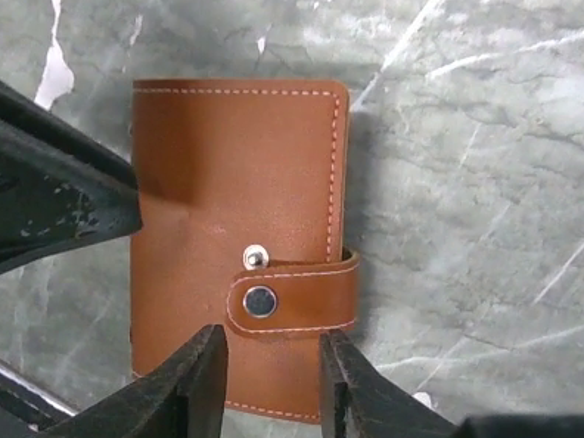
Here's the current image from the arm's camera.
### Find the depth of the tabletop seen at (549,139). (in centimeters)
16 centimeters

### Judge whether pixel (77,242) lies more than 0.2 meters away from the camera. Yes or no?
no

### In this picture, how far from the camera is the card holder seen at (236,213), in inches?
7 inches

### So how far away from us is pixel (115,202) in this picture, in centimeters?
16 centimeters

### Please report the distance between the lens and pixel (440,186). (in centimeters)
17 centimeters

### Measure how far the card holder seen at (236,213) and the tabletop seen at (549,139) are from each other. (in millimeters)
90 millimeters

